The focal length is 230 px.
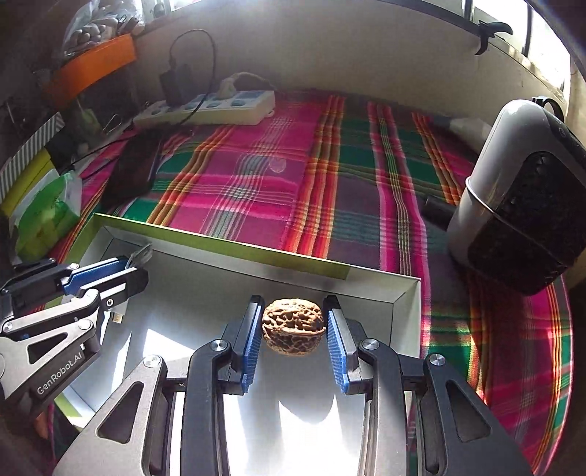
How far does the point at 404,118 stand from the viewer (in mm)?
276

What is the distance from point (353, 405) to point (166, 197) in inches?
8.70

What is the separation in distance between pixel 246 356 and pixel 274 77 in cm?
42.8

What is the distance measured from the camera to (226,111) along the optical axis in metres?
0.247

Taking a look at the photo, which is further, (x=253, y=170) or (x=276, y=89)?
(x=276, y=89)

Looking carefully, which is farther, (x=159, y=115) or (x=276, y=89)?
(x=276, y=89)

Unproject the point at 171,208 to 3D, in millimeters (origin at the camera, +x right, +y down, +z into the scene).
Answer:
(-107, -33, 179)

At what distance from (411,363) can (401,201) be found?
0.146m

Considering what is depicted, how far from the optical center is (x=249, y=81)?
29.0cm

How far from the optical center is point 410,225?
160 millimetres

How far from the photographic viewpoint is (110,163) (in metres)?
0.247

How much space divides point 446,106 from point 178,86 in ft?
1.457

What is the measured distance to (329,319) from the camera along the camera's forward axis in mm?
100

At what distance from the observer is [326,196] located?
0.180 metres

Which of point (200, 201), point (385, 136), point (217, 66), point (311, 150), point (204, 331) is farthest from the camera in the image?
point (217, 66)

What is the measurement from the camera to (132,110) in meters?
0.357

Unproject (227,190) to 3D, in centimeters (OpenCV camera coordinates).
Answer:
(-5.5, -4.7, 18.6)

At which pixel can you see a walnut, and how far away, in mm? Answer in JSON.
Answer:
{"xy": [293, 326], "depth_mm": 100}
